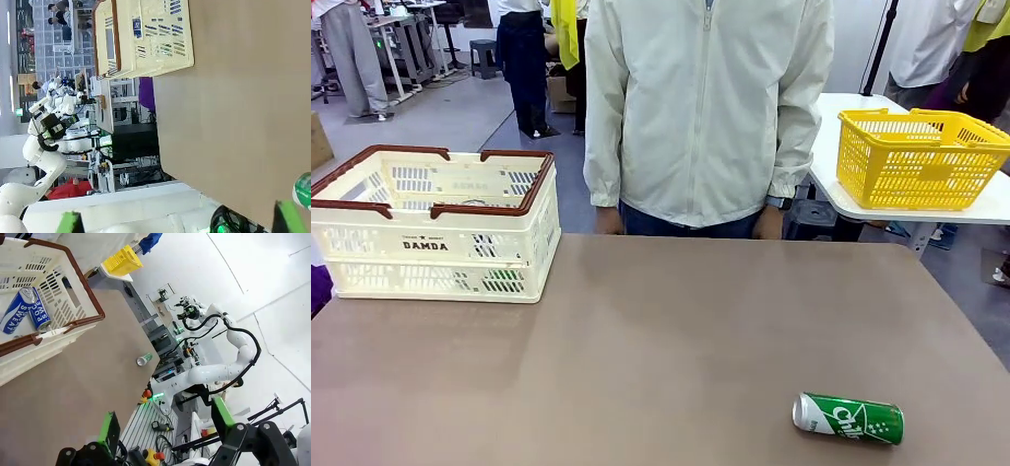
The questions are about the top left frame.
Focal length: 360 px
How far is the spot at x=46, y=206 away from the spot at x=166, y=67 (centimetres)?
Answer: 149
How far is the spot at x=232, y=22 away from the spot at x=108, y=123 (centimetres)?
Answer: 263
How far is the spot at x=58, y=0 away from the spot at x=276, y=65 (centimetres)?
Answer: 611
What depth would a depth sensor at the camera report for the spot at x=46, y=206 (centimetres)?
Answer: 204
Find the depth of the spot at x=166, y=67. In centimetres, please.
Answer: 91
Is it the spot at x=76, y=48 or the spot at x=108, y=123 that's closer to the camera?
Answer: spot at x=108, y=123
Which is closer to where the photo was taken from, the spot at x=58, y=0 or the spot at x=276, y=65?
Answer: spot at x=276, y=65
